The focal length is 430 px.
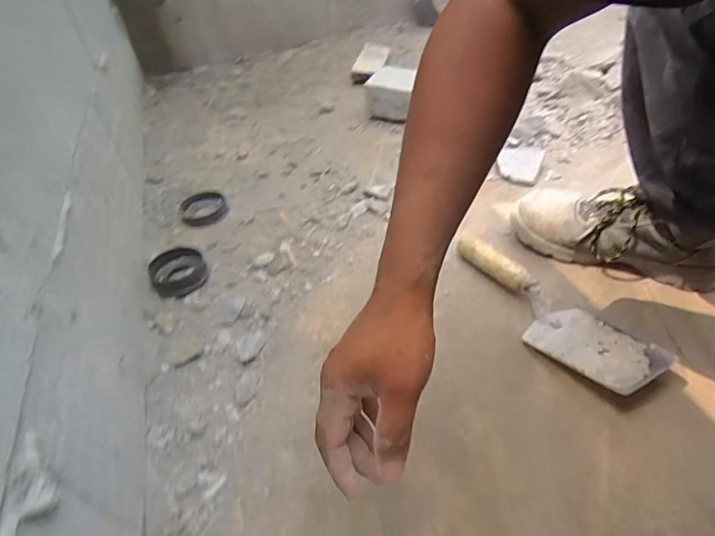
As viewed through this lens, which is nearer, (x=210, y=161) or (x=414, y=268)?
(x=414, y=268)

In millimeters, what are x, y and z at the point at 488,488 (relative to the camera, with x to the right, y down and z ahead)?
(126, 212, 417)

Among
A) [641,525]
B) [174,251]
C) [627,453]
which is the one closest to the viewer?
[641,525]

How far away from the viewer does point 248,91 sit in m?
1.270

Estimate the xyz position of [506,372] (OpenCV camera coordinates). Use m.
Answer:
(0.176, 0.123, 0.511)

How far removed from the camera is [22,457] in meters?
0.272

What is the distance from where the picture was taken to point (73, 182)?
20.45 inches

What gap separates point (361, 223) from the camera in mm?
733

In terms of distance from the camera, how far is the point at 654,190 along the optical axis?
48.7 cm

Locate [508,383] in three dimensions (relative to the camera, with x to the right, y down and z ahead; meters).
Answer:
(0.175, 0.134, 0.501)

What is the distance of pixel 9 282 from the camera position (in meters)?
0.319

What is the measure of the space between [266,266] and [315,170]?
0.287 m

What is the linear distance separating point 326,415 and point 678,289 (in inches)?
21.32

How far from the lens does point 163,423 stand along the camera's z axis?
1.620 ft

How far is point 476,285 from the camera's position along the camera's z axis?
0.599 meters

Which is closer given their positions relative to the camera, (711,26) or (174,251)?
(711,26)

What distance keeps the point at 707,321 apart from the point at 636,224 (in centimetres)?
15.3

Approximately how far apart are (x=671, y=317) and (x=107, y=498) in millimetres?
655

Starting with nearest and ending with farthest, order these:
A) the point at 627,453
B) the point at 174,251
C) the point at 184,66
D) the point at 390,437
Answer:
the point at 390,437, the point at 627,453, the point at 174,251, the point at 184,66

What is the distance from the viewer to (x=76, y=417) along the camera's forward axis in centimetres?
36.2

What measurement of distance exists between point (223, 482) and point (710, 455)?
48.9cm

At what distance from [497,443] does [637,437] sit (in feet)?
0.466

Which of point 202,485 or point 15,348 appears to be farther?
point 202,485
